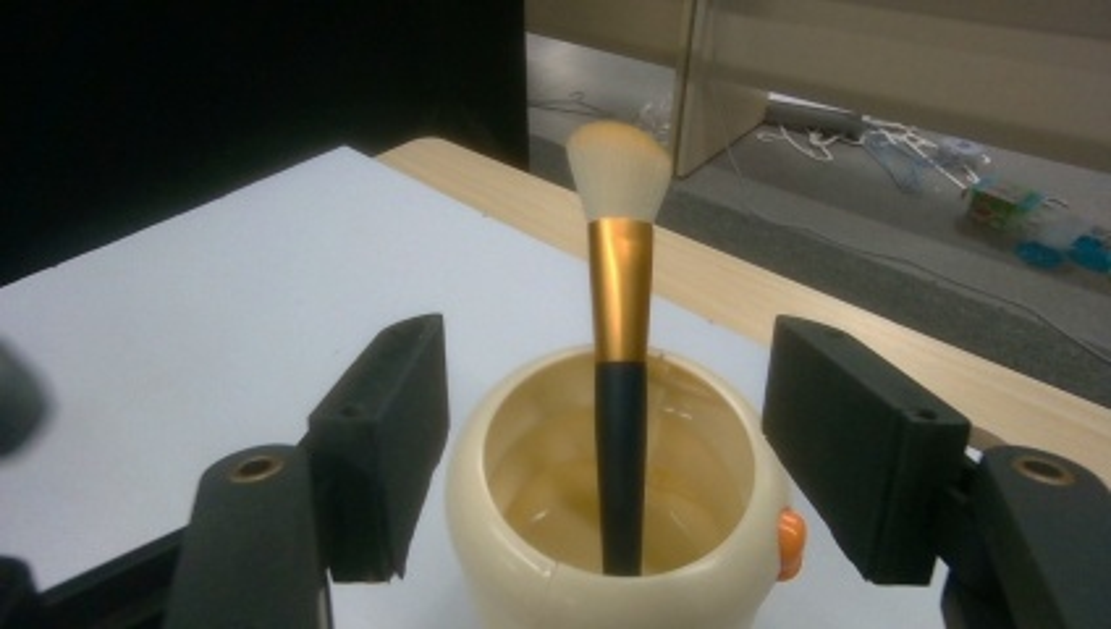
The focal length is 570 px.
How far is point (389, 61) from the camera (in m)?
1.025
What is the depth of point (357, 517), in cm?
7.1
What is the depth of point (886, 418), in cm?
7.2
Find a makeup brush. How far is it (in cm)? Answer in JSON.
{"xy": [619, 161], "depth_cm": 18.2}
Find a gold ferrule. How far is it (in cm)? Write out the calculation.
Pixel: (619, 234)
Edges: (621, 218), (621, 360)
Span in pixels = 360 - 218 = 142 px
Real span: about 4.6 cm
Distance = focal length * real span / span in pixels = 570 * 4.6 / 142 = 18.5 cm
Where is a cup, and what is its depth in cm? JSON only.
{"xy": [522, 473], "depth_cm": 22.5}
